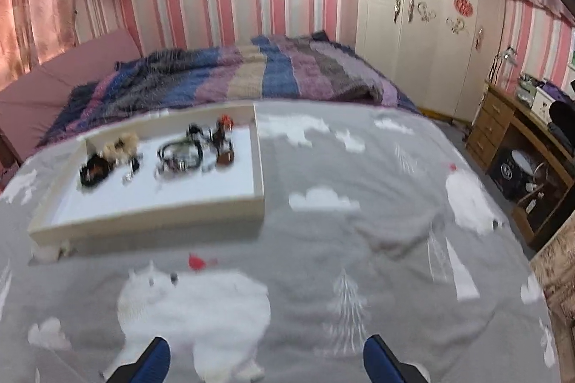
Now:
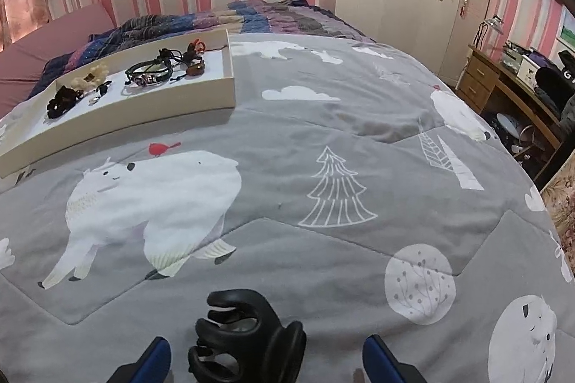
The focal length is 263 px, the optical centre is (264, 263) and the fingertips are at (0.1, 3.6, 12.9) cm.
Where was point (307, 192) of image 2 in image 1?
[323, 321]
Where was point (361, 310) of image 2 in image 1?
out of view
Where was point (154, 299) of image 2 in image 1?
out of view
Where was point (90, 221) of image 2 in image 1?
[142, 329]
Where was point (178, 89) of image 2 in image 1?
[212, 205]
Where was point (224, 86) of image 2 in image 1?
[254, 205]
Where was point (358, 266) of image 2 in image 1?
out of view
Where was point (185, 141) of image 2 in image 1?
[221, 257]
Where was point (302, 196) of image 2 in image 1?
[319, 326]
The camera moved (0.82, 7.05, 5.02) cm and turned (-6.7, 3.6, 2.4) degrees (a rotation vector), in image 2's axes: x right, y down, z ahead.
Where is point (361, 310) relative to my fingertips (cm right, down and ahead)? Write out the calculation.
In image 1: out of view, so can't triangulate
Estimated depth ≈ 13.6 cm
Right of the camera ≈ 5.3 cm
Down from the camera ≈ 2.5 cm
Offset = (right, down, depth) − fingertips = (5.3, 2.5, 13.6) − (0.1, 3.6, 12.9) = (5.2, -1.1, 0.7) cm
Between the fingers? no
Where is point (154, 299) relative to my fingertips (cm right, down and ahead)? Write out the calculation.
In image 1: out of view, so can't triangulate
Estimated depth ≈ 13.8 cm
Right of the camera ≈ -6.2 cm
Down from the camera ≈ 2.0 cm
Offset = (right, down, depth) − fingertips = (-6.2, 2.0, 13.8) − (0.1, 3.6, 12.9) = (-6.3, -1.6, 0.9) cm
Between the fingers? no
